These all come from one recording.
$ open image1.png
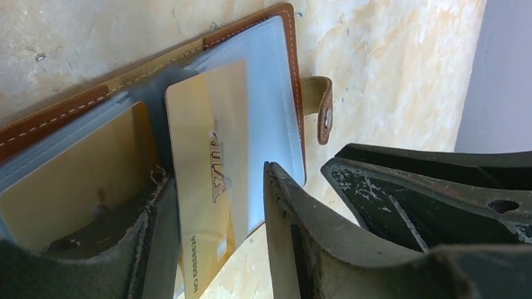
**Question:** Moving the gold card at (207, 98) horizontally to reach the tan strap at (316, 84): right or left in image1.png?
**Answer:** right

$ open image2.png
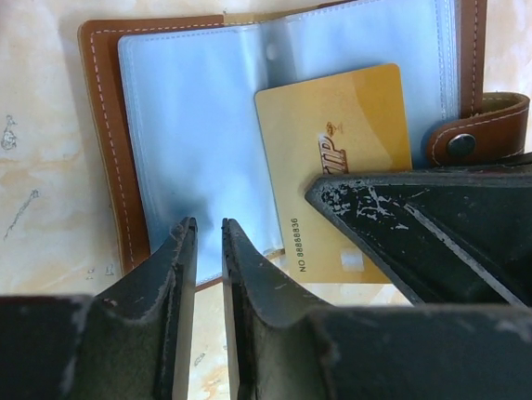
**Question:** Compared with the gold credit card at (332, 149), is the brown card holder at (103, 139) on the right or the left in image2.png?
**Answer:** left

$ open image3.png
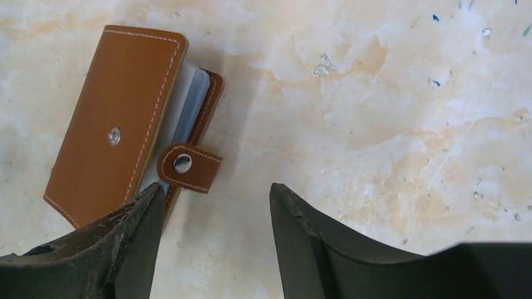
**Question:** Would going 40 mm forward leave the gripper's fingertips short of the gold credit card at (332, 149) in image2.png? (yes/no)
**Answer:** no

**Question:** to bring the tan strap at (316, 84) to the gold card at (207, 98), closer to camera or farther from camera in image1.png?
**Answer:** closer

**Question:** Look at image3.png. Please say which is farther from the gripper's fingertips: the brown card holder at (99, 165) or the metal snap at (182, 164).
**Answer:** the brown card holder

